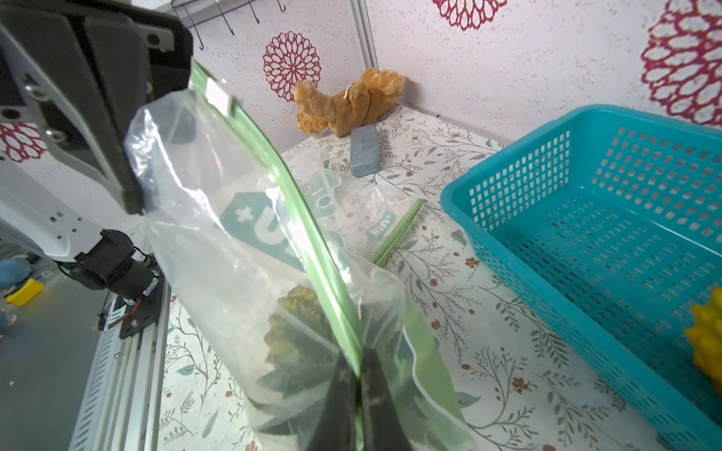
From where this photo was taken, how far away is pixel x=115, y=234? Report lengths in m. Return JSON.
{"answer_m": 0.469}
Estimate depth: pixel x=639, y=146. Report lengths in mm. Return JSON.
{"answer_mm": 310}
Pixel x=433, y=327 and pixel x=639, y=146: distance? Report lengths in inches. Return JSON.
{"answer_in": 12.9}
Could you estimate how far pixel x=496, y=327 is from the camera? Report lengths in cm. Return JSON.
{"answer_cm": 29.9}
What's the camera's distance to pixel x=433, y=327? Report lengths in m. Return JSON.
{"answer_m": 0.320}
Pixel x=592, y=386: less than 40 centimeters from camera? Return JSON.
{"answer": true}
